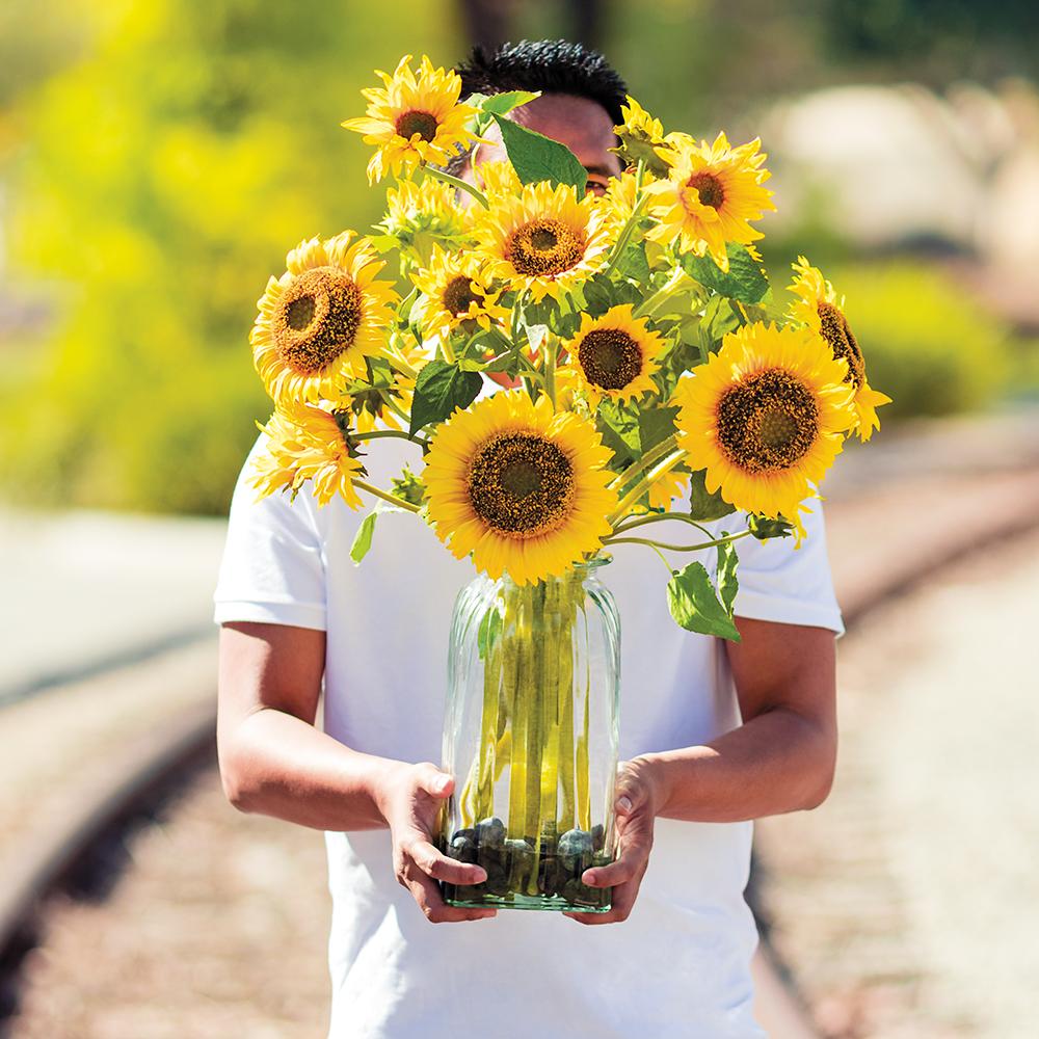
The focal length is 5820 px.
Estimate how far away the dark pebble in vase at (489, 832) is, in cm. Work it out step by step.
Opposite edges: (493, 816), (493, 848)
Physical size ≈ 2.4 cm
Size in the image = 848 − 816 = 32 px
Depth = focal length × physical size ÷ size in the image = 5820 × 2.4 ÷ 32 = 436.5 cm
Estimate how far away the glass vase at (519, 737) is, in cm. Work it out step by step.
Opposite edges: (543, 580), (534, 911)
Physical size ≈ 24.8 cm
Size in the image = √((543 − 534)² + (911 − 580)²) = 331 px
Depth = focal length × physical size ÷ size in the image = 5820 × 24.8 ÷ 331 = 436.1 cm
